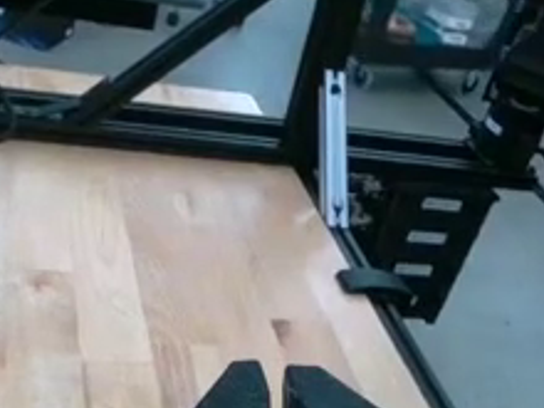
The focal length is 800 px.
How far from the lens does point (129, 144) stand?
29.95 inches

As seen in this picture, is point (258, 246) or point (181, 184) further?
point (181, 184)

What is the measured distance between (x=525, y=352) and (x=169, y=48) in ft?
5.98

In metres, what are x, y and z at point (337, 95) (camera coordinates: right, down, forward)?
(0.059, -0.103, 0.782)

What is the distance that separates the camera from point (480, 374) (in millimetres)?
2149

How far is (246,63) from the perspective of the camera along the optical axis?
3.11m

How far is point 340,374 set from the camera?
1.814ft

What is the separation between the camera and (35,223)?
61.3cm

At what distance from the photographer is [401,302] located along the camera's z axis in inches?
25.88

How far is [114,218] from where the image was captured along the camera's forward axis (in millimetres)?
650

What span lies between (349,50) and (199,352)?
1.219ft

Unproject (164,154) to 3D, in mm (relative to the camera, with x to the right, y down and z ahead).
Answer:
(-106, -47, 772)

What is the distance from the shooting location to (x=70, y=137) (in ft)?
2.44

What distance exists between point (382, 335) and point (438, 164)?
32.1cm

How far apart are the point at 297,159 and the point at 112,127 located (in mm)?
187

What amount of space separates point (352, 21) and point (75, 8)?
417mm

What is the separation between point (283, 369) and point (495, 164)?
469 millimetres

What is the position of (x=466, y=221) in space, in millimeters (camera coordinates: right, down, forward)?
(211, 20, 912)

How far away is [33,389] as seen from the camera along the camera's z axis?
460 mm
